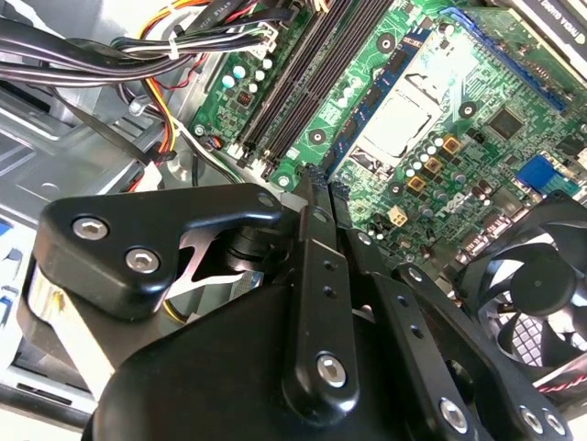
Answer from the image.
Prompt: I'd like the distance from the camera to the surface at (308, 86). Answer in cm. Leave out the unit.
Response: 24.0

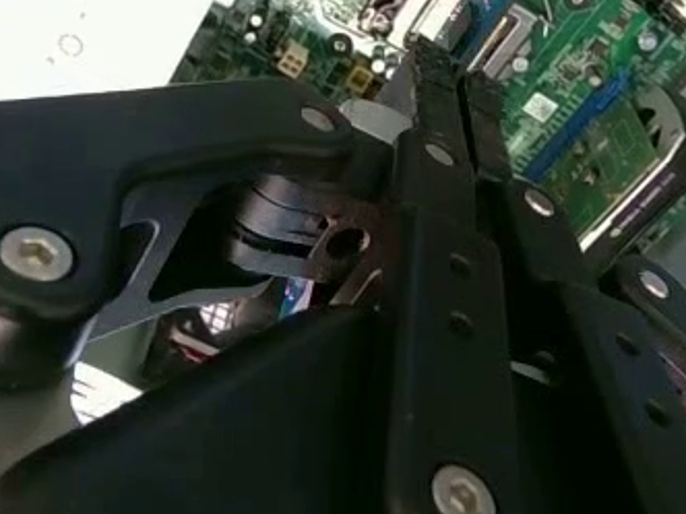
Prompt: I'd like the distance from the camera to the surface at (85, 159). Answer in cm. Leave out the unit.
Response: 8.7

